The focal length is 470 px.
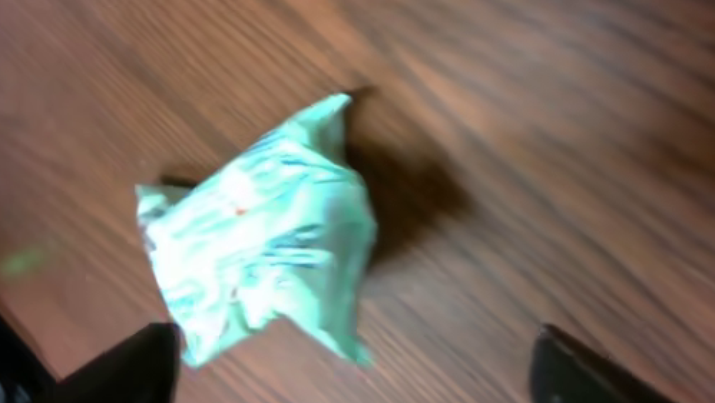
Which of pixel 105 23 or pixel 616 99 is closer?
pixel 616 99

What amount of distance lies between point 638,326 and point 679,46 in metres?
0.076

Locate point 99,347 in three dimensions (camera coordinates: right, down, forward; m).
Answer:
(-0.172, 0.097, 0.311)

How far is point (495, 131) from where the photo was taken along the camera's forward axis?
0.133 meters

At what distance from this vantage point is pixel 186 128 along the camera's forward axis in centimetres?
19.6

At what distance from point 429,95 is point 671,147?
0.064m

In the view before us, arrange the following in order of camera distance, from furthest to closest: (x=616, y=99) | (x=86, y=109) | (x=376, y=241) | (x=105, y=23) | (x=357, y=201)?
(x=86, y=109) → (x=105, y=23) → (x=376, y=241) → (x=357, y=201) → (x=616, y=99)

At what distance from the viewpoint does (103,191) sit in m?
0.244

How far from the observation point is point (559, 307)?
0.142 m

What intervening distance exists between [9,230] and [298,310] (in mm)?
292

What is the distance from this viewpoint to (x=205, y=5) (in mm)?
168

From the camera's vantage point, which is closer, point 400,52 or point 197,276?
point 400,52

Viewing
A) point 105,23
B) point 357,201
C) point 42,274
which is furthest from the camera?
point 42,274

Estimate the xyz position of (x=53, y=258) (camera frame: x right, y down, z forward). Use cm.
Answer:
(-19.8, 3.7, 30.1)

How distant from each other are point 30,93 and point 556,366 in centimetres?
28.4

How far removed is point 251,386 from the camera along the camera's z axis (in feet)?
0.782

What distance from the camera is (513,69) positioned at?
12.5cm

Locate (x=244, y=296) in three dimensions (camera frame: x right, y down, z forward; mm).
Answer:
(-38, 32, 157)

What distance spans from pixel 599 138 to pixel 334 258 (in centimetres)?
7.9

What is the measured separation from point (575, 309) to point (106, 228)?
23.4 centimetres

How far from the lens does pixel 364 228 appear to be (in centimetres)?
14.0

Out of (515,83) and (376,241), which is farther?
(376,241)

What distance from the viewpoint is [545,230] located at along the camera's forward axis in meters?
0.136
